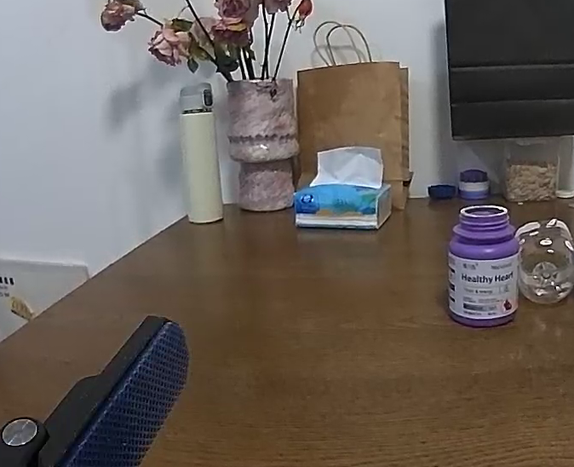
How far would I have to move to get from the spot at pixel <12, 107> to the spot at pixel <157, 174> in a straight line (cm)?

44.6 cm

How far would I have to move to get from the spot at pixel <77, 418> to the spot at pixel <530, 196> in a straight line (cm)?

92.7 cm

How far would I have to move to get from the spot at pixel <566, 377> to the spot at pixel <496, 280> in a straight line (cm)?

11.1 cm

is the spot at pixel <530, 196> nearer to camera compared to the spot at pixel <566, 377>
Yes or no?

No

which one is more distant the spot at pixel <157, 174> or the spot at pixel <496, 280>

The spot at pixel <157, 174>

